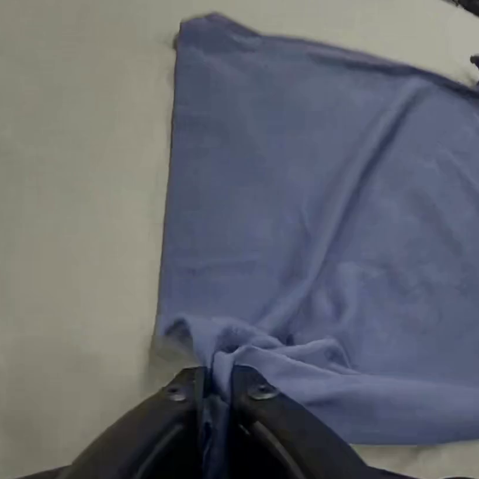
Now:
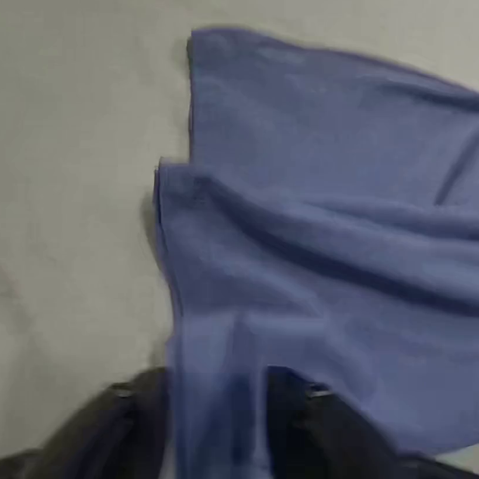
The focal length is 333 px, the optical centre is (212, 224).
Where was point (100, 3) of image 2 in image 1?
[78, 48]
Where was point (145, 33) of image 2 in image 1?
[117, 84]
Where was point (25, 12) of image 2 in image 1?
[8, 54]
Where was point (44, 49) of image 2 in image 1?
[22, 99]
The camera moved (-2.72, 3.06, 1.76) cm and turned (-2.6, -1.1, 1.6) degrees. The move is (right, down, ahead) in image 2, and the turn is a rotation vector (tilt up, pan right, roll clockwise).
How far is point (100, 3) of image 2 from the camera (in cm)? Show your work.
Match in image 1: (78, 48)
Lens distortion: too large to triangulate
Estimated depth ≈ 28.8 cm
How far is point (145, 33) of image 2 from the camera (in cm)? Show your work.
Match in image 1: (117, 84)
Lens distortion: too large to triangulate
Estimated depth ≈ 26.7 cm
